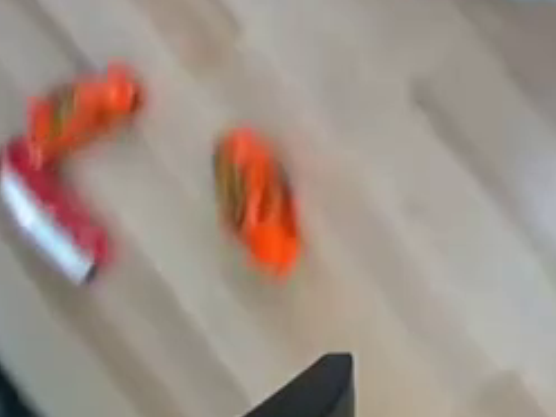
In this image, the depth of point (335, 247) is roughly 37.6 cm.
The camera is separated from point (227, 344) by 41.6 cm.
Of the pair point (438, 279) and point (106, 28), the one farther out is point (106, 28).
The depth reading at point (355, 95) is 36.2 cm.
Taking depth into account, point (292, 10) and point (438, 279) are 15.1 cm apart.
